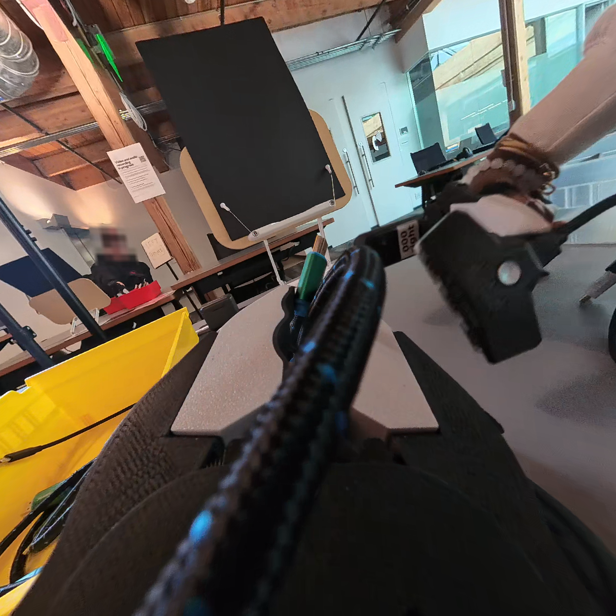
How much farther than the point at (x=220, y=139) is the point at (x=158, y=199) from the camera, in metres?
=> With the point at (x=220, y=139) set to zero depth, the point at (x=158, y=199) sits at 1.89 meters.
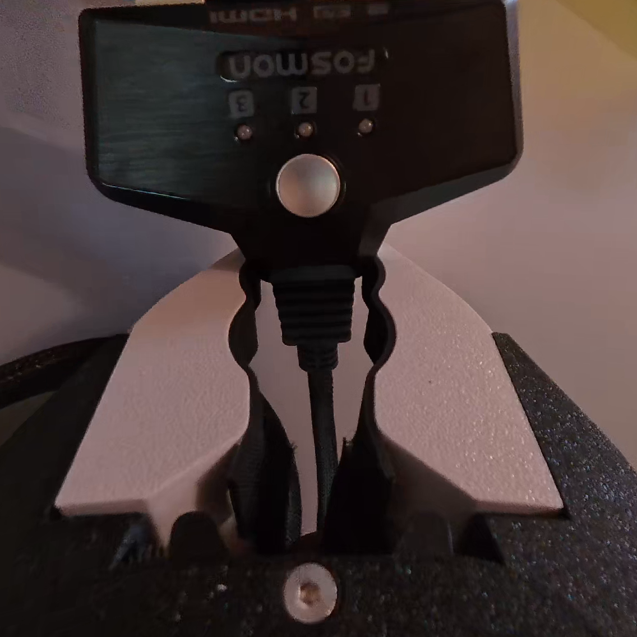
How much farther than the point at (x=245, y=110) is the point at (x=356, y=489) from the camera, in metres?
=> With the point at (x=245, y=110) set to zero depth, the point at (x=356, y=489) sits at 0.05 meters.
